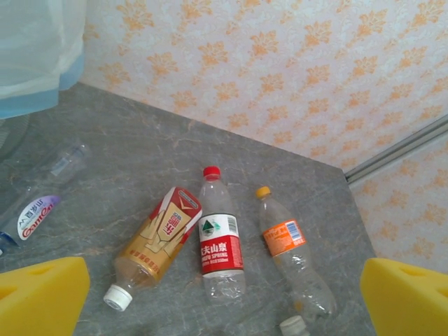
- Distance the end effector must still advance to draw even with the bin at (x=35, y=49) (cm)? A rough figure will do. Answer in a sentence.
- The axial distance from the jaws to the bin at (x=35, y=49) is 16 centimeters.
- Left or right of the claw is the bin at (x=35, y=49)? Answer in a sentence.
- For alignment with the bin at (x=35, y=49), the direction of travel is left.
